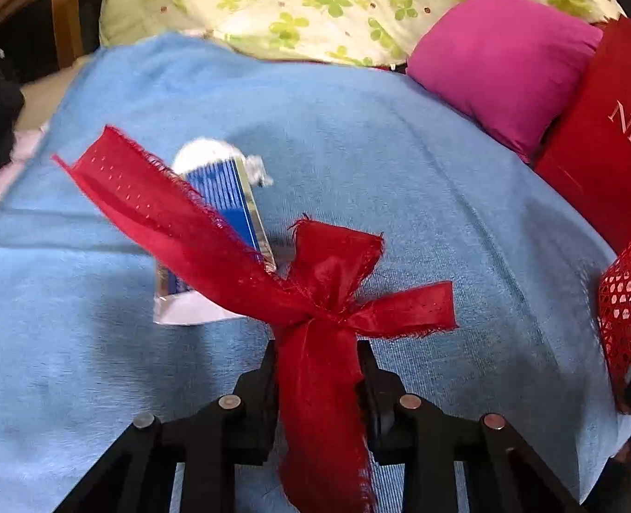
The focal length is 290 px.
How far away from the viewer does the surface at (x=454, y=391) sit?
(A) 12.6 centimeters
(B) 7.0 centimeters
(A)
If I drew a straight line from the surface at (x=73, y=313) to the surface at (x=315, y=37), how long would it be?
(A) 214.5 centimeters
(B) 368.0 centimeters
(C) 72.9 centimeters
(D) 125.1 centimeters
(C)
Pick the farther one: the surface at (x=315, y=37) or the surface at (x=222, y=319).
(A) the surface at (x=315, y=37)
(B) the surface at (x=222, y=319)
(A)
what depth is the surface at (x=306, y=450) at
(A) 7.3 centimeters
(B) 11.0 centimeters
(A)
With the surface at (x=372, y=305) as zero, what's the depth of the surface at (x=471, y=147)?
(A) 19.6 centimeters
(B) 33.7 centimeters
(A)
